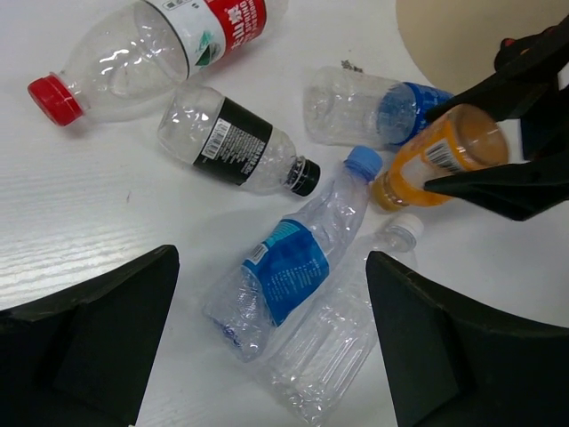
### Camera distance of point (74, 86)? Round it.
9 inches

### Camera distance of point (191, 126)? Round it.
10 inches

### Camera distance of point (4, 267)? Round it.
9 inches

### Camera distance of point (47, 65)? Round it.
11 inches

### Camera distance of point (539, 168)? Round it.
9 inches

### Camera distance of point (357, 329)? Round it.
14 inches

